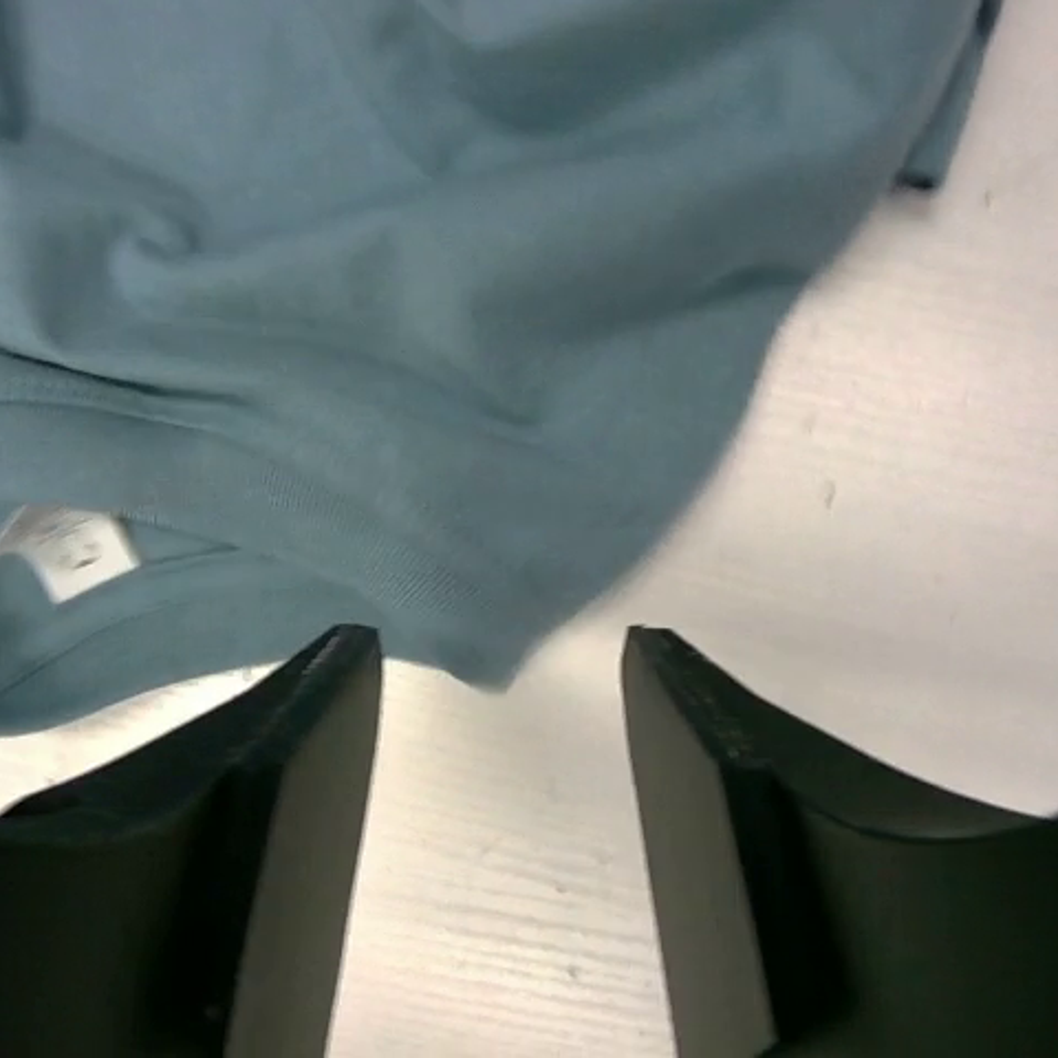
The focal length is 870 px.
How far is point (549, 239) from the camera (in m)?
0.158
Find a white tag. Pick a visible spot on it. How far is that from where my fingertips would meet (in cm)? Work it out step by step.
Where the fingertips would meet: pixel (499, 647), depth ≈ 14.9 cm
White tag: pixel (73, 549), depth ≈ 20.1 cm
Forward = object depth − fingertip depth = 20.1 − 14.9 = 5.2 cm
Right of the fingertips ≈ -9.9 cm
Down from the fingertips ≈ -1.5 cm
Straight-line distance = √(forward² + right² + down²) = √(5.2² + (-9.9)² + (-1.5)²) = 11.3 cm
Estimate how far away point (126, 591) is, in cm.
20.0
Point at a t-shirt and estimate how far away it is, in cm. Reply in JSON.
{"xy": [239, 325], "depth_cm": 18.1}
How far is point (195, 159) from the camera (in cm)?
17.7
